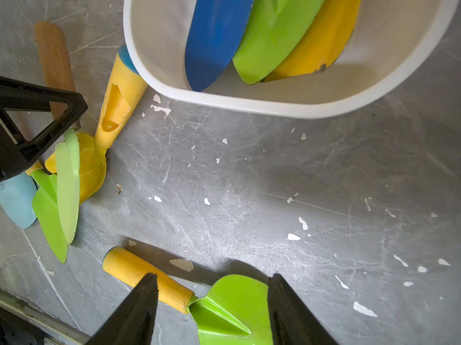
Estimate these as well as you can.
How far is the yellow handle located at (127, 85) from the fingertips, broken down into sideways, up-down and forward-back? left: 6.1 cm; up: 7.8 cm; forward: 9.5 cm
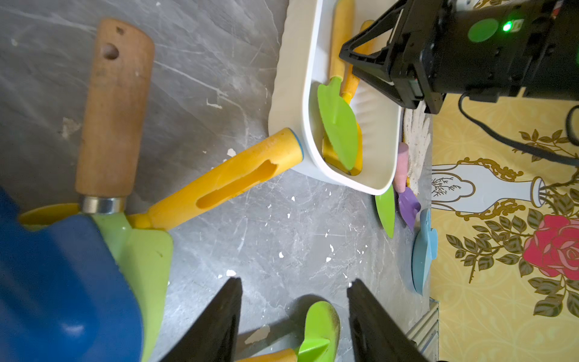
How far is the wooden handle located at (123, 57) from the fingertips, broken down into sideways, up-down and forward-back? left: 7.9 cm; up: 9.2 cm; forward: 4.7 cm
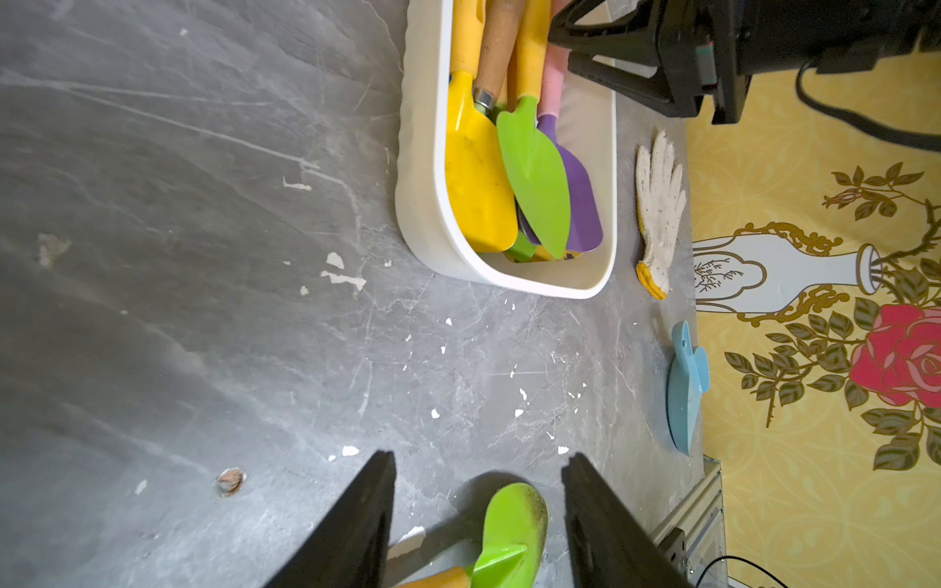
How far is the purple shovel from the fingertips, broken down into sideways, up-down and forward-back? right: 8.4 cm; up: 1.7 cm; forward: 17.2 cm
